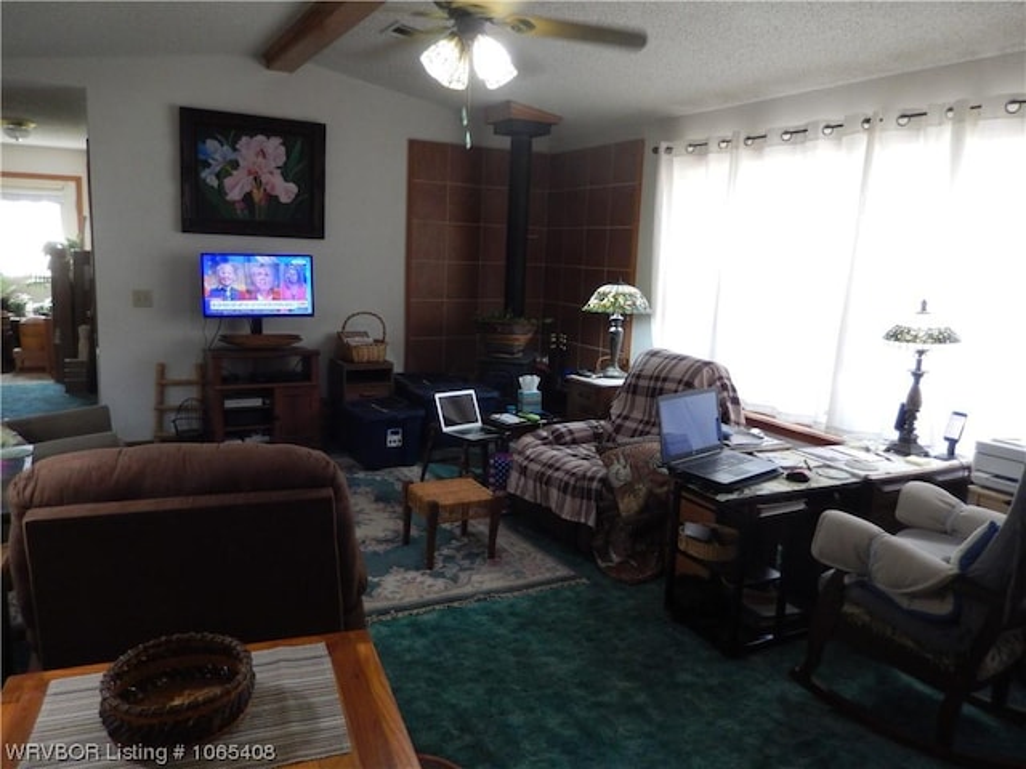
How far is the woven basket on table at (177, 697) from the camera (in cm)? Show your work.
Opposite edges: (99, 690), (253, 690)
Actual span ~ 26.8 cm
Apparent span = 253 - 99 = 154 px
Focal length ~ 740 px
Depth = focal length * actual span / apparent span = 740 * 26.8 / 154 = 128.8 cm
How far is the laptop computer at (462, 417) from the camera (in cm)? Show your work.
Opposite edges: (434, 395), (491, 437)
Actual span ~ 39.2 cm
Apparent span = sqrt((491 - 434)**2 + (437 - 395)**2) = 71 px
Depth = focal length * actual span / apparent span = 740 * 39.2 / 71 = 408.6 cm
